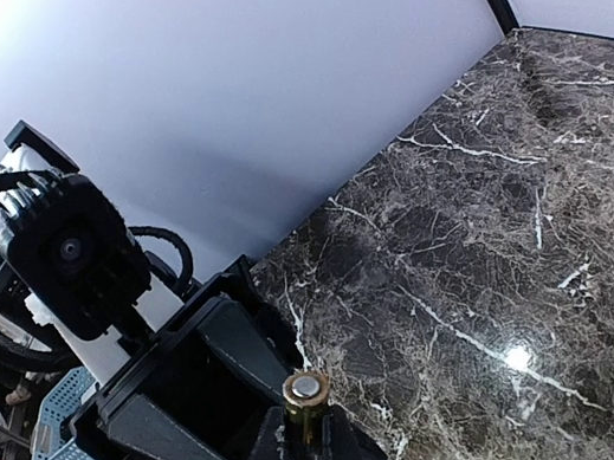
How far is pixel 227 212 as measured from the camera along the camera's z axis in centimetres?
70.5

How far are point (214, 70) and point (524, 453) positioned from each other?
638mm

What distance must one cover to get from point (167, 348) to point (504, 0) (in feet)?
2.830

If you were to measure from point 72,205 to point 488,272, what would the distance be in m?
0.408

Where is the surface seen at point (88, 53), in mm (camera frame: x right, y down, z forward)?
(-336, -268, 518)

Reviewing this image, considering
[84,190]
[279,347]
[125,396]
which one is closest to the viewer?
[84,190]

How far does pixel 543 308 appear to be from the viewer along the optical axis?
34.2 centimetres

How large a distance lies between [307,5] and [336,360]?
540mm

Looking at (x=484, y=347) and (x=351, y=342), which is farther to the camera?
(x=351, y=342)

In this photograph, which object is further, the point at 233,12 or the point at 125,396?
the point at 233,12

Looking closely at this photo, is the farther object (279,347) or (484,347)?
(484,347)

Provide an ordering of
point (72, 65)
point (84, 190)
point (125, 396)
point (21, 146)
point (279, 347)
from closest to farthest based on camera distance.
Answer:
1. point (84, 190)
2. point (125, 396)
3. point (279, 347)
4. point (21, 146)
5. point (72, 65)

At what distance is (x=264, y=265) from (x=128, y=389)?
1.836 ft

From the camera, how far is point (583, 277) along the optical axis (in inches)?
12.99

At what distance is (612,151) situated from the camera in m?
0.378

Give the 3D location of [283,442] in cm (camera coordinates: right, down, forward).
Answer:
(-0.5, 4.4, 7.6)

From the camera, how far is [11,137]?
335 mm

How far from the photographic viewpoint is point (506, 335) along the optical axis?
351 mm

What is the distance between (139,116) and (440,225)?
18.84 inches

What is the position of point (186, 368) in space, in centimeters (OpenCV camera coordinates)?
(-4.6, 5.3, 14.5)

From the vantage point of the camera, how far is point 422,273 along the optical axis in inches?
18.51

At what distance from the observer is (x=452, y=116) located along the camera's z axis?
0.622 m

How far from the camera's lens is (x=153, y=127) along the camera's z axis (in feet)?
1.980
